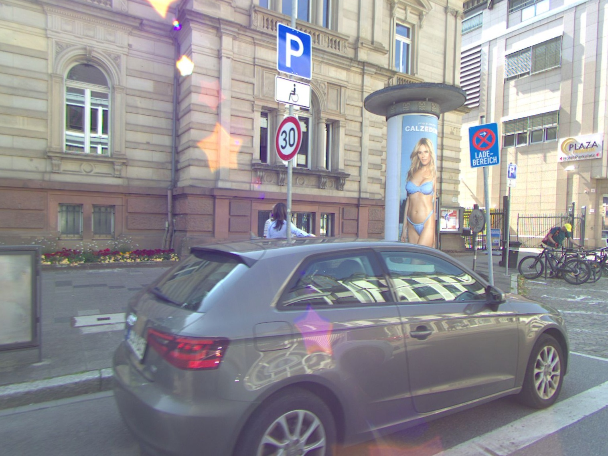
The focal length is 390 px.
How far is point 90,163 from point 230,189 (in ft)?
12.8

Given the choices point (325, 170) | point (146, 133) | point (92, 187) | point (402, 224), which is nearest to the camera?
point (402, 224)

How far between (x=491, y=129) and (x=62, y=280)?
27.2ft

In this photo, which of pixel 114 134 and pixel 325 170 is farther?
pixel 325 170

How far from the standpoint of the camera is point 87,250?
9.65 m

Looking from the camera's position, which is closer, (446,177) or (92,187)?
(92,187)

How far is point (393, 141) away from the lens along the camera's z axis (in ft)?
31.4

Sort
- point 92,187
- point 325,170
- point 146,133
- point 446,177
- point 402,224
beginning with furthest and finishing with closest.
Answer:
point 446,177, point 325,170, point 146,133, point 92,187, point 402,224

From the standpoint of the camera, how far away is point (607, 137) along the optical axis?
2438 cm

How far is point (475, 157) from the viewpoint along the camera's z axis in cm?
633

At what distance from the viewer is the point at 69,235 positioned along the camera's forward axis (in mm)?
10590

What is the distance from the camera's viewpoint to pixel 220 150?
1123cm

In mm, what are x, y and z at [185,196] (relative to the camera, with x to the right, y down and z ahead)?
(-3303, -838, 10829)

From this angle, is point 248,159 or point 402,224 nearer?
point 402,224

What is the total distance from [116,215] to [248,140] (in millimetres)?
4368

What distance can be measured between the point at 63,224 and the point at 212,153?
450 cm

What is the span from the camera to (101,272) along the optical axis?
888 centimetres

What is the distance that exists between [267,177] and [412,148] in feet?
15.3

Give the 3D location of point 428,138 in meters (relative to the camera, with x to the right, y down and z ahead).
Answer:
(2.94, -2.02, 9.55)

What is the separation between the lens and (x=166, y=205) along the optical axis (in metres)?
11.6

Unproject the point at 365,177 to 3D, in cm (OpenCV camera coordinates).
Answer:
(222, -178, 1452)

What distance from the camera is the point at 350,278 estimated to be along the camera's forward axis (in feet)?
9.25

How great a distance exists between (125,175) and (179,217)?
79.7 inches
